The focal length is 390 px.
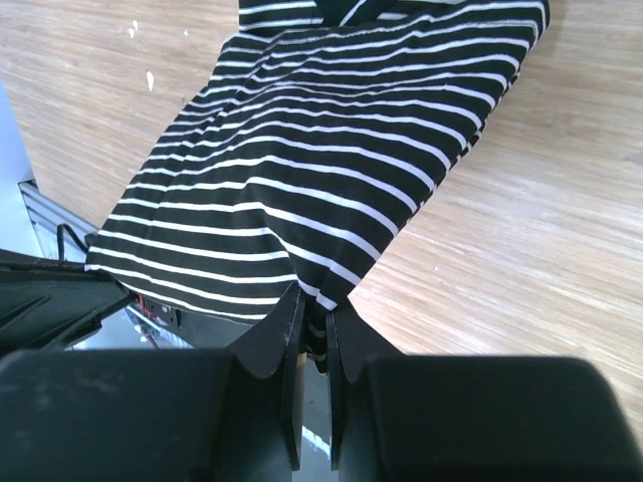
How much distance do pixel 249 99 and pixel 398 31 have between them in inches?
3.25

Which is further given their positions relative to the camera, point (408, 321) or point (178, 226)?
point (408, 321)

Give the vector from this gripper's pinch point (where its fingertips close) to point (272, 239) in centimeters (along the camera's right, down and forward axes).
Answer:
(-1.7, -1.8, 0.8)

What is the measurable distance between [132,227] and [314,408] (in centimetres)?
29.0

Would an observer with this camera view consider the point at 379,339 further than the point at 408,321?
No

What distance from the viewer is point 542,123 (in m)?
0.194

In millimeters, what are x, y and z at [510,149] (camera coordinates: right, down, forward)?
(100, -48, 207)

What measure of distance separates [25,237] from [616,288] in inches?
33.45

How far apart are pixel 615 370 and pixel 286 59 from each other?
256 millimetres

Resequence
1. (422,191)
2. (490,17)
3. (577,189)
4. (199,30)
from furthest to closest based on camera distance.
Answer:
(199,30) → (577,189) → (490,17) → (422,191)

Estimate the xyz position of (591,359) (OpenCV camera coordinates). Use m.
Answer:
(0.158, 0.070, 0.229)

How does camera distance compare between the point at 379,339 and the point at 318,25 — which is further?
the point at 318,25

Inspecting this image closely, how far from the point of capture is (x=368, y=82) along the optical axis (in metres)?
0.184

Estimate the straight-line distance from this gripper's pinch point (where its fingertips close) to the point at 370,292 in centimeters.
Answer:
16.4

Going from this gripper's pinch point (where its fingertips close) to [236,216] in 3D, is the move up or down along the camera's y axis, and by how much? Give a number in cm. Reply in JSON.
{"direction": "up", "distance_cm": 2.8}

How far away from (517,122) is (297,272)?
146 mm

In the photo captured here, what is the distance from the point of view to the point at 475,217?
0.233 meters

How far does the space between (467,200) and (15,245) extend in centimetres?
78.2

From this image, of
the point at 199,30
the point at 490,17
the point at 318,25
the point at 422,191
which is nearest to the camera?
the point at 422,191

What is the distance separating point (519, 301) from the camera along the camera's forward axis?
0.785ft

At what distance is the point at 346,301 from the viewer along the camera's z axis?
118mm

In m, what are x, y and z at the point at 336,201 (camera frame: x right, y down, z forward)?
(0.005, -0.014, 0.139)

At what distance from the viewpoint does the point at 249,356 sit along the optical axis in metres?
0.076

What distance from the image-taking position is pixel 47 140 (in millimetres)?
527

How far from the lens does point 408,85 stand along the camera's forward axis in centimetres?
17.2

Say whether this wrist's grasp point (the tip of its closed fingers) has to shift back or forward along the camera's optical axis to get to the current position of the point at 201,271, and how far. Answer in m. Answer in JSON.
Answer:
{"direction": "forward", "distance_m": 0.028}

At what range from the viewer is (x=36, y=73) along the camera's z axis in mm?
469
